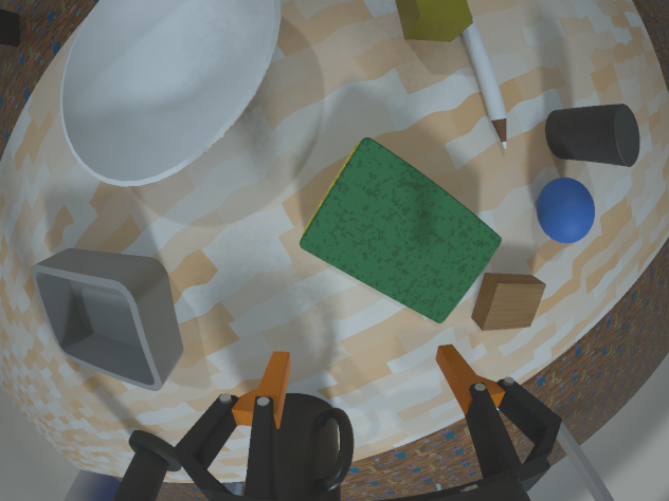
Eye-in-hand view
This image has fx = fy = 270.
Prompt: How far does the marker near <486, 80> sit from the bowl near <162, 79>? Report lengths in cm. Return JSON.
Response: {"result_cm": 21.8}

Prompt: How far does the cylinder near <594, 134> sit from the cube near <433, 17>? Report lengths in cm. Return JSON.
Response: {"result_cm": 12.5}

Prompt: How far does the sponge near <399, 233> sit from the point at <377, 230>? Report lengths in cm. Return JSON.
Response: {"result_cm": 1.2}

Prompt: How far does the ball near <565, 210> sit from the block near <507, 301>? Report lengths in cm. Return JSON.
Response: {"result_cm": 8.1}

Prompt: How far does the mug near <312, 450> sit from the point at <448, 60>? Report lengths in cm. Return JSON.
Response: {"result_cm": 29.6}

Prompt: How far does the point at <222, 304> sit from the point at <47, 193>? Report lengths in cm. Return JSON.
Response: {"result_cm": 22.3}

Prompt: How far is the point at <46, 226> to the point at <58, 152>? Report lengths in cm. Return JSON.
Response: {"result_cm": 8.1}

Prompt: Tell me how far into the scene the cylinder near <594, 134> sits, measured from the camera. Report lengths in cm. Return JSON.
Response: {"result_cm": 10.5}

